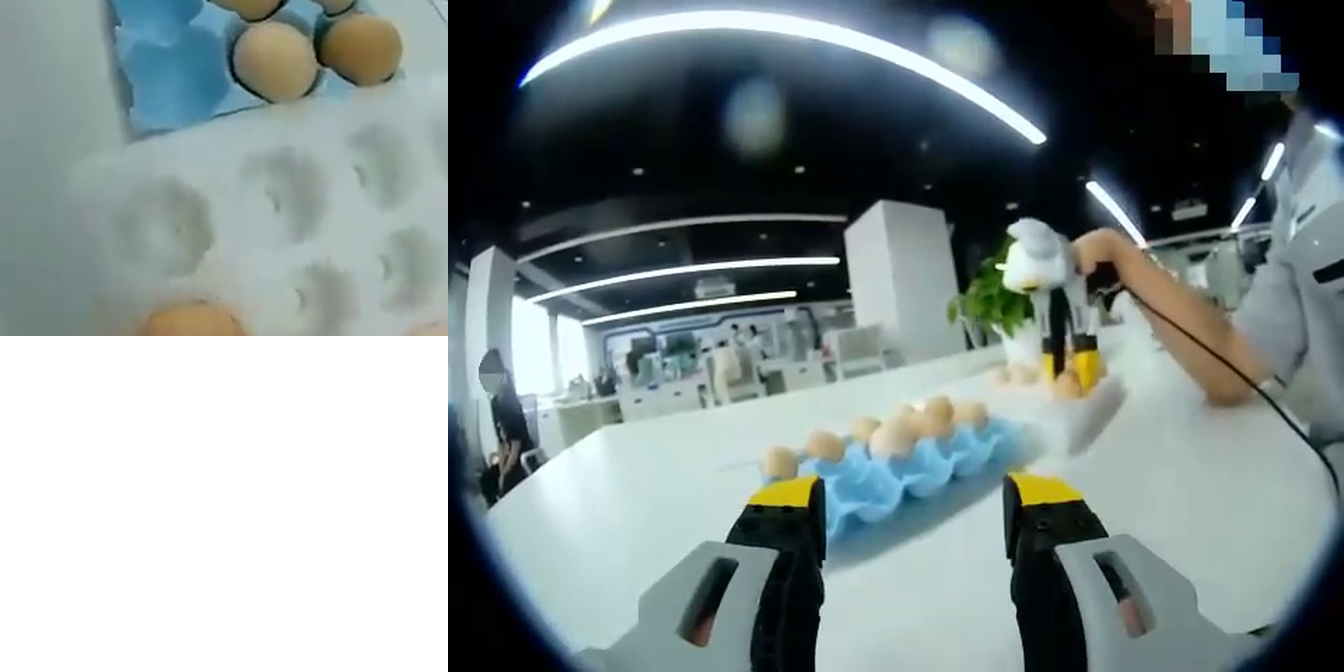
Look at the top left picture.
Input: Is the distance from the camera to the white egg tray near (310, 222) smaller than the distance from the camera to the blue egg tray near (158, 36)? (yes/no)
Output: yes
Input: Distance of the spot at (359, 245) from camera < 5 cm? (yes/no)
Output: no
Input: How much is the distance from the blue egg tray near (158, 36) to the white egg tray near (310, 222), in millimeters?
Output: 118 mm
